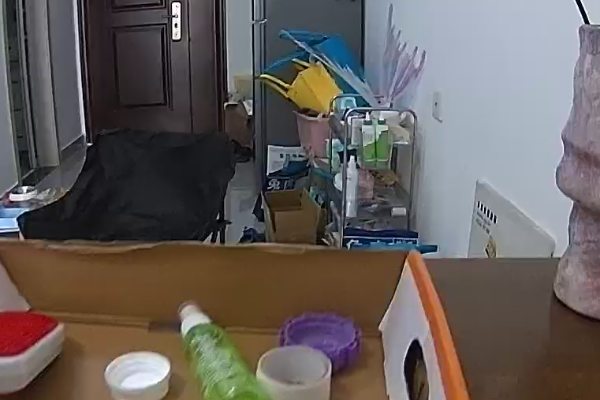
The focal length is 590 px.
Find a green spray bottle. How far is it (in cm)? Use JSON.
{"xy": [219, 364], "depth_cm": 34.2}
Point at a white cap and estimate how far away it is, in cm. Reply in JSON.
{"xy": [138, 378], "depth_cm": 35.6}
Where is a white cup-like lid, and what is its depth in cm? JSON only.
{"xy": [296, 378], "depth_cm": 36.3}
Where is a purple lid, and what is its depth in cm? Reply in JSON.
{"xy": [322, 337], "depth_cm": 39.0}
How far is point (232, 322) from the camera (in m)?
0.44
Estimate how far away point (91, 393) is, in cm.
36.6
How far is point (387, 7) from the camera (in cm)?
222.6
